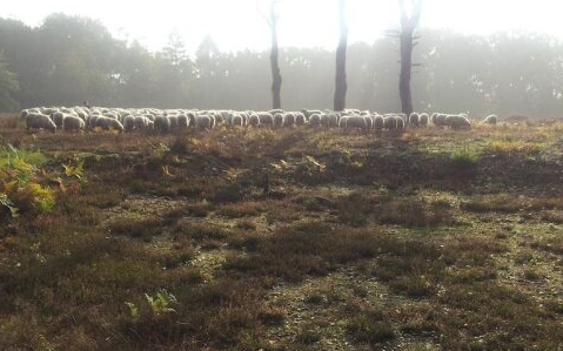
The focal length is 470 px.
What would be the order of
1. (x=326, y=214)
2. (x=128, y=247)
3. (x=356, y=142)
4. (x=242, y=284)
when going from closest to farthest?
(x=242, y=284)
(x=128, y=247)
(x=326, y=214)
(x=356, y=142)

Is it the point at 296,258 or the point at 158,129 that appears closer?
the point at 296,258

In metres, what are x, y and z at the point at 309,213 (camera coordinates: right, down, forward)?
(0.66, 0.87, 10.93)

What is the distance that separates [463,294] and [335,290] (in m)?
1.78

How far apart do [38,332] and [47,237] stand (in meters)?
3.00

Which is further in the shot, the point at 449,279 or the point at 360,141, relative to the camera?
the point at 360,141

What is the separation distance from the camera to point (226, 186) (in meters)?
12.6

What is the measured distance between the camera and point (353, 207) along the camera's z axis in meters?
11.2

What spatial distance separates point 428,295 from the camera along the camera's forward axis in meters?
6.69

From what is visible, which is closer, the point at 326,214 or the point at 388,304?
the point at 388,304

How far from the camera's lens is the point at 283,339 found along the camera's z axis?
18.2ft

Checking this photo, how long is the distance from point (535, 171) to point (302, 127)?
12.8 metres

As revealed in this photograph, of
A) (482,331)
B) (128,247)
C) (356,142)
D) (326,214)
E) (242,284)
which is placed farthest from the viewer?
(356,142)

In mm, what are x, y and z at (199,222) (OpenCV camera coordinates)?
(-1707, 974, 9764)

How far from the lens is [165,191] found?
11.8 m

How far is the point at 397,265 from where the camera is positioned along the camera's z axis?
7666 millimetres

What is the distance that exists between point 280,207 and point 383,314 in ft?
17.4

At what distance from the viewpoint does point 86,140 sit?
16989mm

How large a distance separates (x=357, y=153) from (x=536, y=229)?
24.2 feet

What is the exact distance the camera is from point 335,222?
10239 millimetres

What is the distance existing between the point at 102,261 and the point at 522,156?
12.9m

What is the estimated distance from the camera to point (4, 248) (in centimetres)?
763

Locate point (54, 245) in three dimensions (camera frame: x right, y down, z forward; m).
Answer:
(-3.76, 1.17, 7.81)
